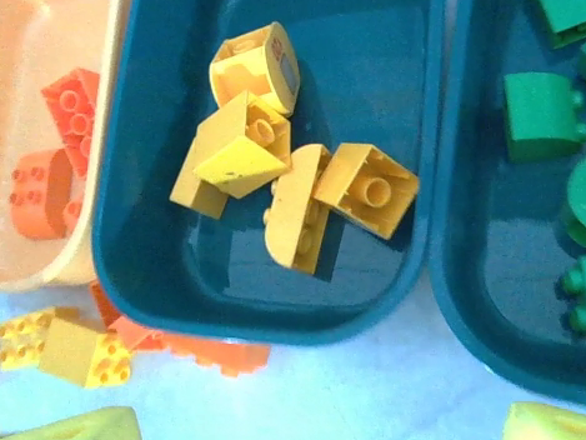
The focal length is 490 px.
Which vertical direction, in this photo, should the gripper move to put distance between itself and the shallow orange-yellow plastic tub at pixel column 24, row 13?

down

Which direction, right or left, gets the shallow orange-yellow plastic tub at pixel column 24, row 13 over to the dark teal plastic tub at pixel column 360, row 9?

right

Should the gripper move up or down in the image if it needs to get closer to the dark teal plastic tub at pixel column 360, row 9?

up

